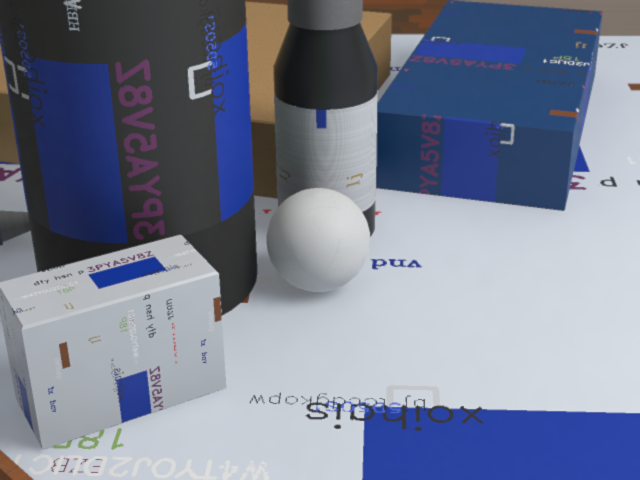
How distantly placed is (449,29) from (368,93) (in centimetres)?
17.8

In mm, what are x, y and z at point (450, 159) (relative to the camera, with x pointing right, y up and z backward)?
(60, 37, -488)

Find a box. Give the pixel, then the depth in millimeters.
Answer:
[113,338], 337 millimeters

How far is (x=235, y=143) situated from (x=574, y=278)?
0.492 ft

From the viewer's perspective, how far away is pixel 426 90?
0.509m

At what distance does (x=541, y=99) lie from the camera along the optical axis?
1.629 ft

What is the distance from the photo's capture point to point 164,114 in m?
0.360

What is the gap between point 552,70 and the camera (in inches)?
20.90

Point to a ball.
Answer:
[318,240]

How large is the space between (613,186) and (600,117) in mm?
87

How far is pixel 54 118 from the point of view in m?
0.361

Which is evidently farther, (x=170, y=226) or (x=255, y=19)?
(x=255, y=19)

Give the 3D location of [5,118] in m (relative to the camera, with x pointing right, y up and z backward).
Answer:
(-0.155, 0.060, -0.524)

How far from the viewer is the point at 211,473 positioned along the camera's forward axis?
0.331 meters

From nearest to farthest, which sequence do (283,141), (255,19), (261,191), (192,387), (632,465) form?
(632,465) < (192,387) < (283,141) < (261,191) < (255,19)

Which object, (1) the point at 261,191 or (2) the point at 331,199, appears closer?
(2) the point at 331,199

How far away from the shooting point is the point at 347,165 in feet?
1.436

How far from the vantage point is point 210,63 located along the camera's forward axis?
1.192 feet

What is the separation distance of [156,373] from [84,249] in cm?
6.1
